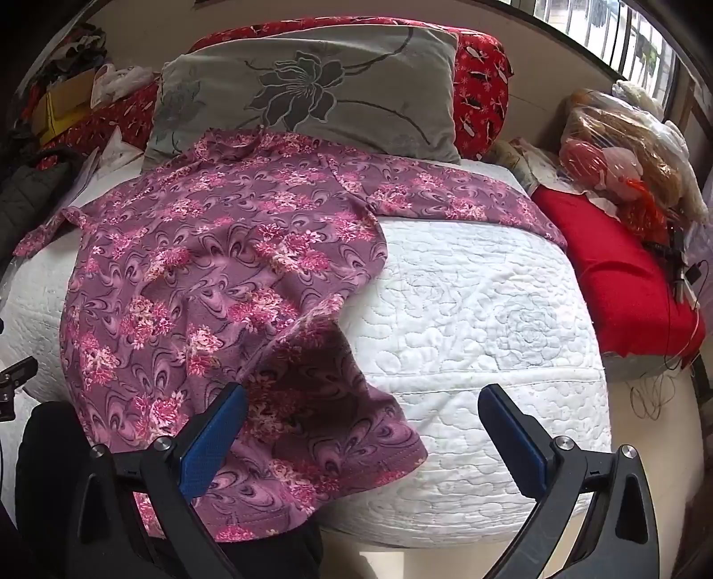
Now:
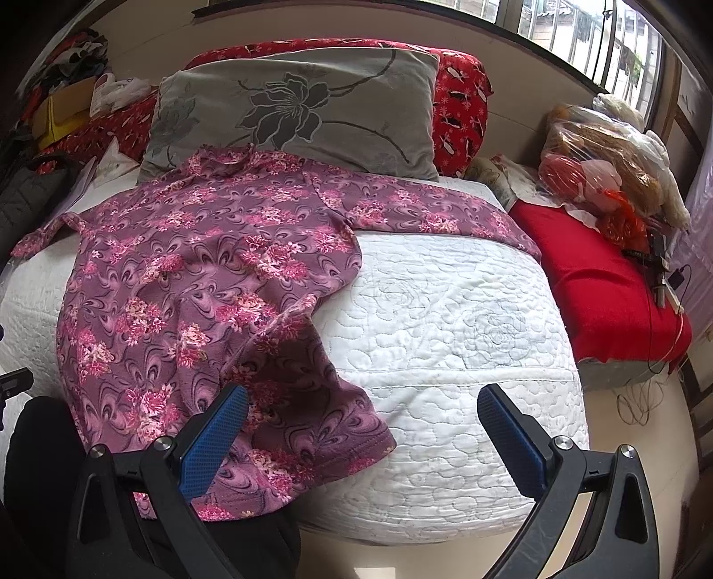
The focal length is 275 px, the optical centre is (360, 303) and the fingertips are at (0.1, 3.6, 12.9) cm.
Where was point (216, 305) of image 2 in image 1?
[228, 303]
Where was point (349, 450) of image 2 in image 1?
[378, 463]
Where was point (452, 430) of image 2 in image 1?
[483, 437]
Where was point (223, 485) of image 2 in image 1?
[244, 504]
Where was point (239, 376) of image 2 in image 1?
[256, 385]
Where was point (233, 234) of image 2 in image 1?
[244, 222]
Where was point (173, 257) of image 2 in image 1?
[179, 250]
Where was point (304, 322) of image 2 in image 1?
[331, 329]
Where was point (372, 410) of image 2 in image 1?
[403, 419]
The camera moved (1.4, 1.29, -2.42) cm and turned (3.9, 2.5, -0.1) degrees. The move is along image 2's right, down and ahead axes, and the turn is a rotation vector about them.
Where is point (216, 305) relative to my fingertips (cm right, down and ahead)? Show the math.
In image 1: (228, 303)
Lens distortion: large, but it has little effect on this depth
Without the rotation = (228, 303) rotated by (-3.9, -2.5, 0.1) degrees = (213, 322)
Shift in y = 322 − 305 = 17 px
Pixels from centre = 322 − 303 = 19 px
Depth = (focal length × move down − pixels from centre × move ahead) / shift = (275 × 1.29 − 19 × (-2.42)) / 17 = (354.75 − (-45.98)) / 17 = 400.73 / 17 = 23.6 cm
Right of the camera ≈ -13.7 cm
Down from the camera ≈ 0.2 cm
Offset = (right, down, depth) − fingertips = (-13.7, 0.2, 23.6) − (0.1, 3.6, 12.9) = (-13.8, -3.4, 10.7) cm
Between the fingers? no
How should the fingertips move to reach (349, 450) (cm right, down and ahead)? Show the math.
In image 1: (378, 463)
Lens distortion: too large to triangulate
Estimated depth ≈ 19.2 cm
Right of the camera ≈ -0.8 cm
Down from the camera ≈ 11.4 cm
Offset = (right, down, depth) − fingertips = (-0.8, 11.4, 19.2) − (0.1, 3.6, 12.9) = (-0.9, 7.8, 6.3) cm
Between the fingers? no
